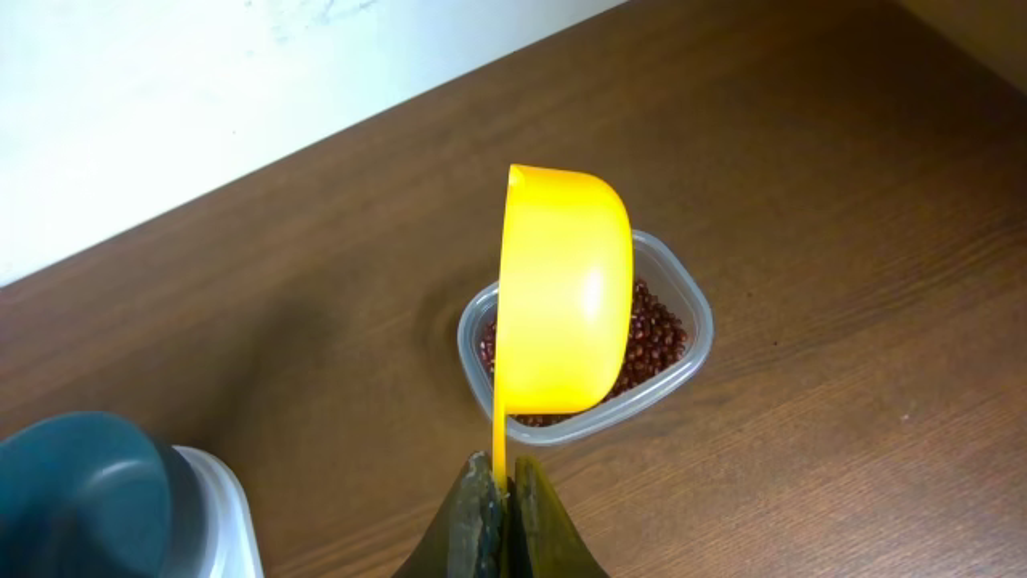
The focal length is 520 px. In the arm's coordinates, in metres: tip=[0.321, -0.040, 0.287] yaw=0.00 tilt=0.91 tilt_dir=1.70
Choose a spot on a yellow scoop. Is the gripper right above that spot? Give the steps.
Yellow scoop: pixel (565, 264)
Spot straight below the gripper: (578, 532)
Gap right in the picture ≈ 0.013 m (measured parallel to the ground, though from here the point appears left of the landing spot)
Gap up in the picture ≈ 0.038 m
Picture right, in the arm's axes = (cos(yaw), sin(yaw)) = (cos(0.00), sin(0.00)) = (1.000, 0.000)
Picture up, in the arm's axes = (-sin(yaw), cos(yaw)) = (0.000, 1.000)
Move = gap right × picture right + gap up × picture up = 0.013 × (1.000, 0.000) + 0.038 × (0.000, 1.000) = (0.013, 0.038) m
Goal = tip + move = (0.321, -0.040) + (0.013, 0.038) = (0.334, -0.002) m
Length of the move = √(0.013² + 0.038²) = 0.040 m
Lined up (within 0.02 m)? 0.040 ≥ 0.02, so no
